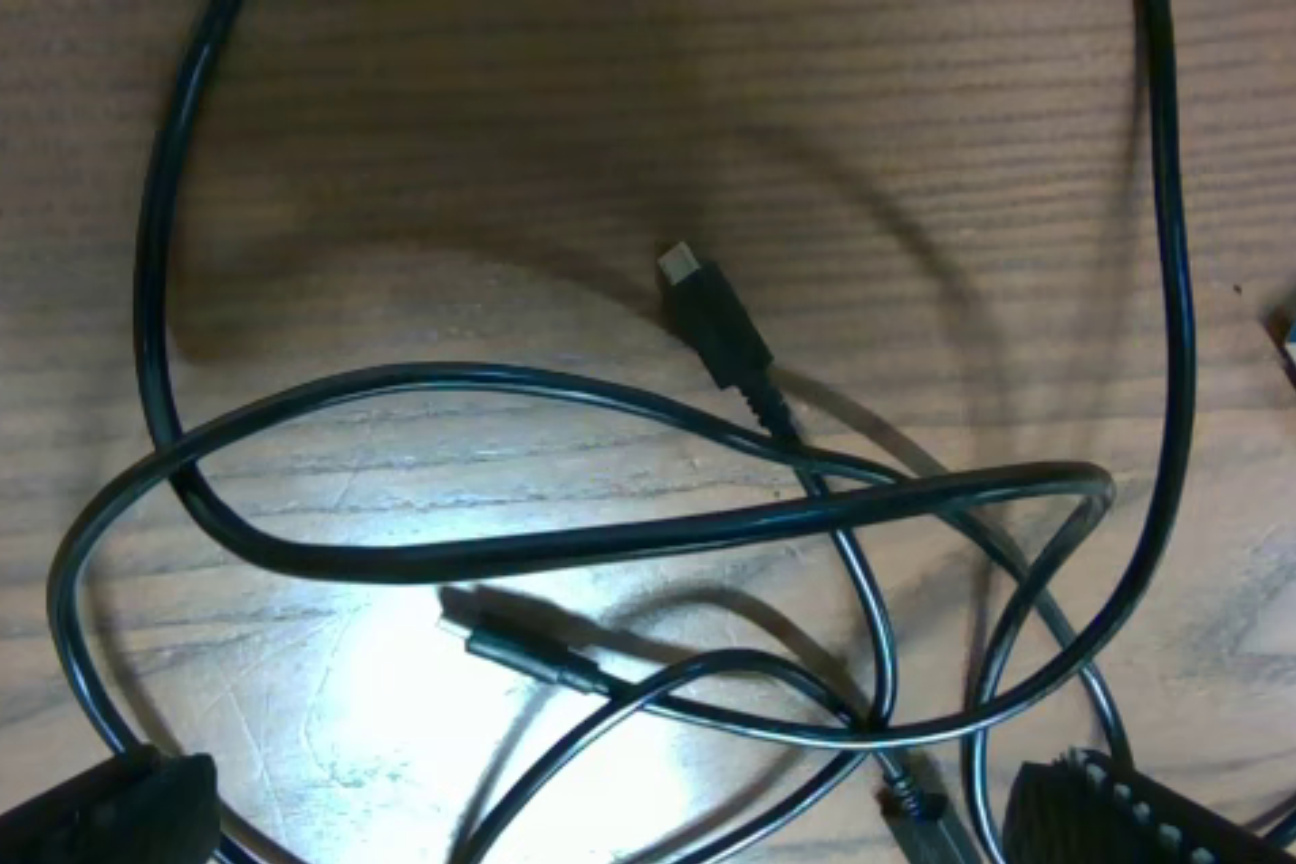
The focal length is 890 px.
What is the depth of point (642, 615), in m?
0.176
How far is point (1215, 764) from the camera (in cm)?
21.3
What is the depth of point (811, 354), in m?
0.169
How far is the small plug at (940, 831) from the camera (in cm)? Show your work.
Real size ≈ 1.5 cm
Opposite edges: (905, 853), (961, 819)
Size in pixels = √((961 − 905)² + (853 − 819)²) = 66 px
Distance = focal length × real size ÷ size in pixels = 890 × 1.5 ÷ 66 = 20.2 cm
